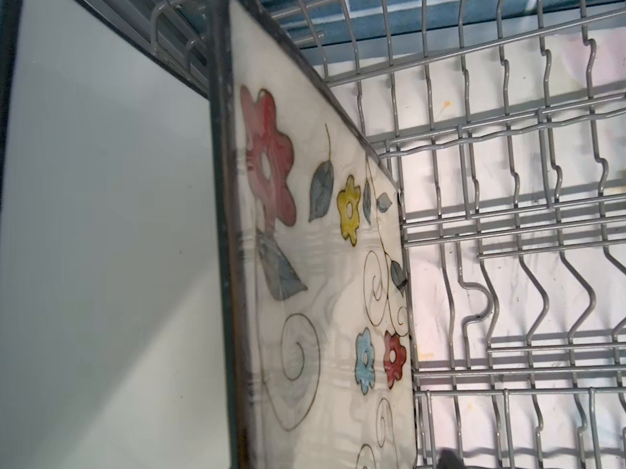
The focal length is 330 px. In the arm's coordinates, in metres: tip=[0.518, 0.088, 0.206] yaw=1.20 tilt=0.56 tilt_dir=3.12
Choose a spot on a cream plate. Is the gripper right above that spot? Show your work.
Cream plate: at (106, 261)
Going straight down, the gripper lands at: (378, 380)
Error right in the image ≈ -0.095 m
Error up in the image ≈ 0.055 m
Image right, in the arm's axes = (cos(yaw), sin(yaw)) = (cos(1.20), sin(1.20)) = (0.362, 0.932)
Image up, in the arm's axes = (-sin(yaw), cos(yaw)) = (-0.932, 0.362)
Move = error right × image right + error up × image up = -0.095 × (0.362, 0.932) + 0.055 × (-0.932, 0.362) = (-0.086, -0.069) m
New position = tip + move = (0.518, 0.088) + (-0.086, -0.069) = (0.432, 0.019) m
Length of the move = √((-0.086)² + (-0.069)²) = 0.110 m
Lined up (within 0.02 m)? 0.110 ≥ 0.02, so no
